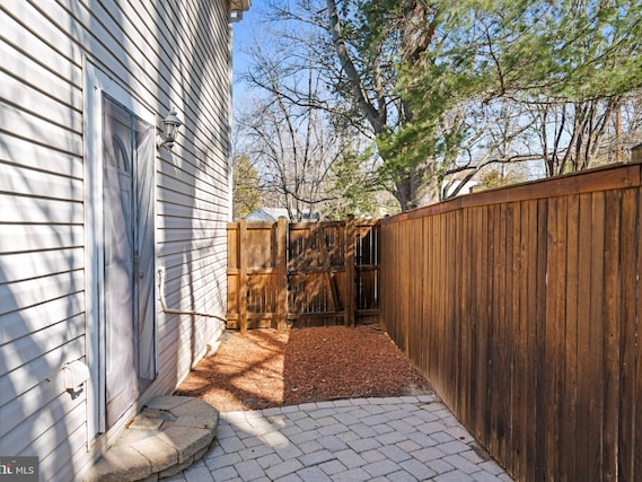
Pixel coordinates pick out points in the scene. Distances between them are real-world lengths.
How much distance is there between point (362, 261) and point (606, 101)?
423 centimetres

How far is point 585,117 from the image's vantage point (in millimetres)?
7934

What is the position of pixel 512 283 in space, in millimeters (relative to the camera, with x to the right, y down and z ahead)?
(1164, 260, 2428)

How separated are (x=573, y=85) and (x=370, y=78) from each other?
364 cm

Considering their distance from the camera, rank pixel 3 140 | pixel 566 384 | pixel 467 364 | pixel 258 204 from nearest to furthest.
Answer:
1. pixel 3 140
2. pixel 566 384
3. pixel 467 364
4. pixel 258 204

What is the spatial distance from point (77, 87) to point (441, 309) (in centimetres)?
315

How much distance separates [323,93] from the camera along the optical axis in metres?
11.2

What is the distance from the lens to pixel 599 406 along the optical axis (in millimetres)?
1679

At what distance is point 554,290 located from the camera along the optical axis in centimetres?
202

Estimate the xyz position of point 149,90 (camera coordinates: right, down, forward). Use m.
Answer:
(-1.39, -1.22, 3.25)

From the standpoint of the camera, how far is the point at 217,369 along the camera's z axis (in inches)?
176

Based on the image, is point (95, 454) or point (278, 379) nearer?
point (95, 454)

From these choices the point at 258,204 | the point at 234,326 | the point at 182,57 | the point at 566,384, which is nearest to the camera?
the point at 566,384

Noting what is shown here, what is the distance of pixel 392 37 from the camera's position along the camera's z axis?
22.3 ft

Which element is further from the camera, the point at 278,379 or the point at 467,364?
the point at 278,379

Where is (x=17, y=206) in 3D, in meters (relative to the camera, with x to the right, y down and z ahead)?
(-1.28, -0.15, 1.68)

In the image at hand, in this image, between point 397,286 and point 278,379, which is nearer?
point 278,379

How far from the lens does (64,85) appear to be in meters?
2.04

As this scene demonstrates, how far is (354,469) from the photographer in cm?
254

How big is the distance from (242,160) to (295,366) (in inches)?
496

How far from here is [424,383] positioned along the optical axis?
399 cm

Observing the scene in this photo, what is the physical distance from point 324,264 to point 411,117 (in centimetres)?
288

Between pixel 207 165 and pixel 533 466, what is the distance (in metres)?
4.64
